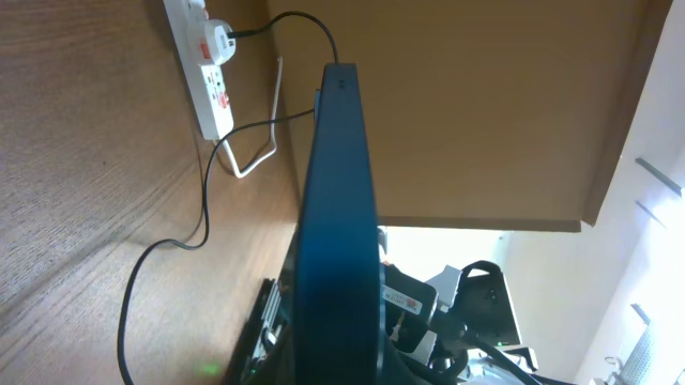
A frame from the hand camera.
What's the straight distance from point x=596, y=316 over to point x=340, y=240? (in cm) ~404.8 cm
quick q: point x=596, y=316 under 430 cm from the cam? Yes
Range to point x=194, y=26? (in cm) Depth: 40.6 cm.
